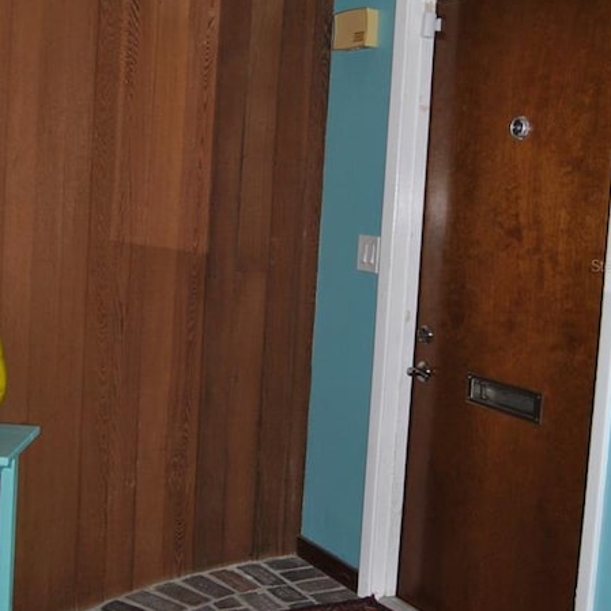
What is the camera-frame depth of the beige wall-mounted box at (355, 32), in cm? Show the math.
Edge pixels: (332, 29), (379, 29)
True span across the line of sight ≈ 15.8 cm
Apparent span = 379 − 332 = 47 px
Focal length ≈ 960 px
Depth = focal length × true span / apparent span = 960 × 15.8 / 47 = 322.7 cm
